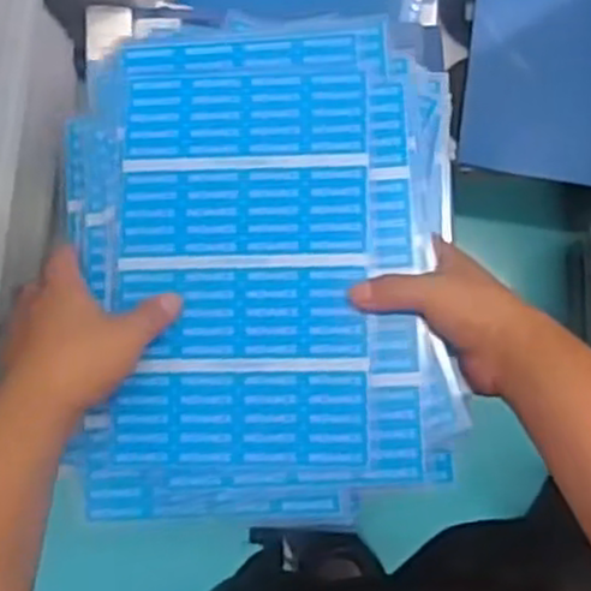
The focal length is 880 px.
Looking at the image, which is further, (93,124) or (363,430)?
(93,124)

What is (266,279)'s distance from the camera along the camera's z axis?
22.95 inches

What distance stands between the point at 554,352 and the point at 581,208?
86.6 centimetres

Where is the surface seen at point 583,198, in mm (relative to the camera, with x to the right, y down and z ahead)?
(436, -146, 1301)

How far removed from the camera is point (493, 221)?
139.8cm

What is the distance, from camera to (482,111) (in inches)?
44.38

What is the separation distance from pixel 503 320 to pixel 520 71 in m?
0.707

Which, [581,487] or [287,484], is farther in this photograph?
[287,484]

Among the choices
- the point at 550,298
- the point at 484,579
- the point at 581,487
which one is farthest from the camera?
the point at 550,298

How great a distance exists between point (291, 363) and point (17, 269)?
0.194 metres

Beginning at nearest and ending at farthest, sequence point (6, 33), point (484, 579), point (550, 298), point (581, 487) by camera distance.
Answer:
point (581, 487), point (6, 33), point (484, 579), point (550, 298)

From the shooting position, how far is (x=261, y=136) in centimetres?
60.1

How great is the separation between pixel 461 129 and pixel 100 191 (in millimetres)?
628

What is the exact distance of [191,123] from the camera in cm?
60.9

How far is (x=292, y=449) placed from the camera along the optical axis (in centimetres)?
57.2

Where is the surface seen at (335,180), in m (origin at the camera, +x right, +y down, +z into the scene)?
(0.027, -0.077, 0.586)

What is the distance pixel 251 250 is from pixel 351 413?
0.125 m

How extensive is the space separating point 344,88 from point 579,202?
0.815 meters

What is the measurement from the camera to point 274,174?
596 mm

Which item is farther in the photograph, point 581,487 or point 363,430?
point 363,430

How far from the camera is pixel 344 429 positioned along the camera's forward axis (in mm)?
568

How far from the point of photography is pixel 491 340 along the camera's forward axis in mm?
538

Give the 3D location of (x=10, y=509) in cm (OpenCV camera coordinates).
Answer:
(-13.3, 10.0, 43.8)
